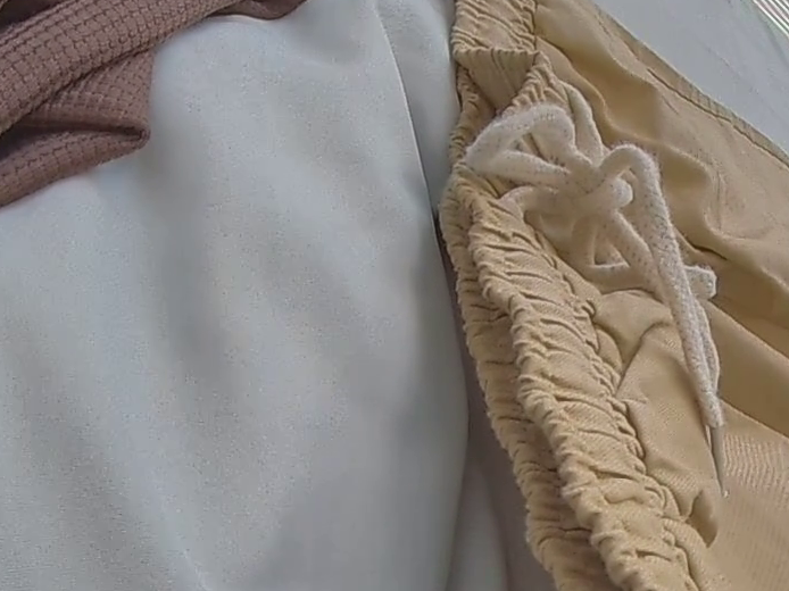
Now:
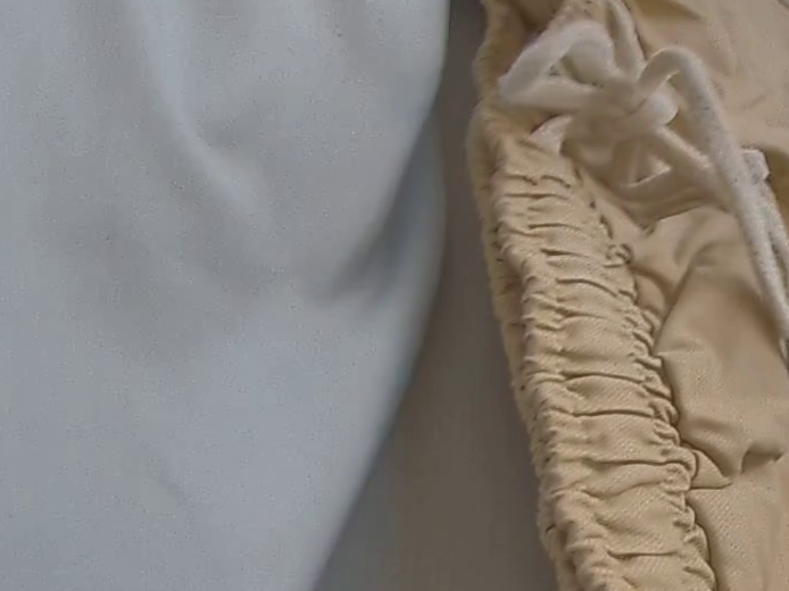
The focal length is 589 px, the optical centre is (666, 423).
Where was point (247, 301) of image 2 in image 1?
out of view
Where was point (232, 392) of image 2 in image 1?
out of view
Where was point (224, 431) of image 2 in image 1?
out of view
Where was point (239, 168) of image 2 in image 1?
out of view
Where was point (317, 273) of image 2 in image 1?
out of view
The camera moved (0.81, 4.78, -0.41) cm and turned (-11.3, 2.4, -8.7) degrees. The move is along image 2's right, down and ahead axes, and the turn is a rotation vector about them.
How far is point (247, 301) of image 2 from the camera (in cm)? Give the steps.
In image 1: out of view, so can't triangulate
Depth ≈ 8.5 cm
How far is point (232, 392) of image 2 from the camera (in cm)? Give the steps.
In image 1: out of view, so can't triangulate
Depth ≈ 8.0 cm
